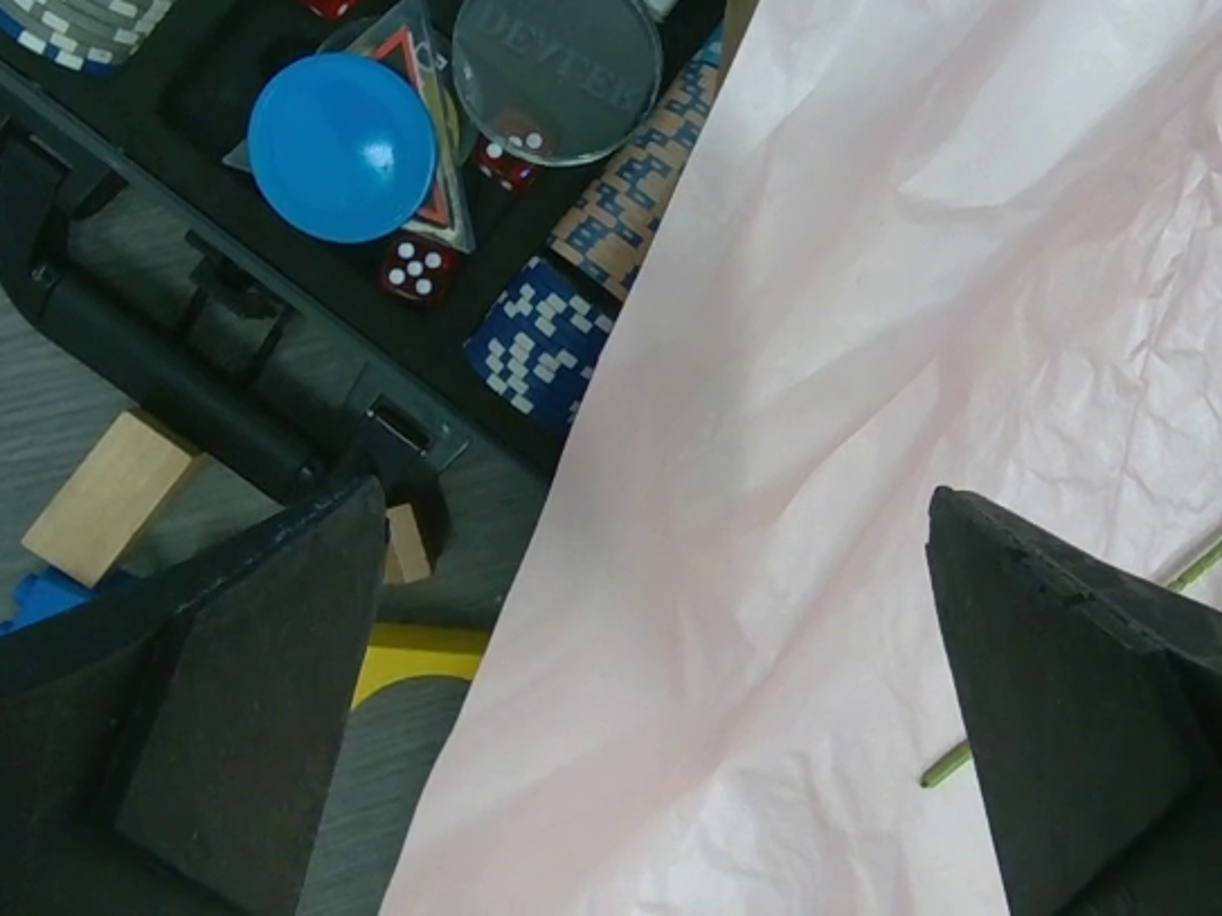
Starting from the yellow block at (408, 651), which way in the image do you go to reach the wooden block at (136, 467): up or down?
A. up
B. down
Answer:
A.
Given the location of the black case at (91, 138), what camera-frame translation (left/right, up/down, forward/back) would bring the yellow block at (408, 651) to it?
A. 70 millimeters to the left, then 150 millimeters up, then 52 millimeters back
B. 70 millimeters to the left, then 150 millimeters down, then 52 millimeters back
C. 70 millimeters to the right, then 150 millimeters down, then 52 millimeters back
D. 70 millimeters to the right, then 150 millimeters up, then 52 millimeters back
Answer:
A.
To get to the wooden block at (136, 467) in this view, which way must the yellow block at (408, 651) slide, left or right?
A. right
B. left
Answer:
B.
Is the gripper opening of 50 millimeters too narrow to fit around the wooden block at (136, 467)?
A. Yes
B. No
Answer:
B.
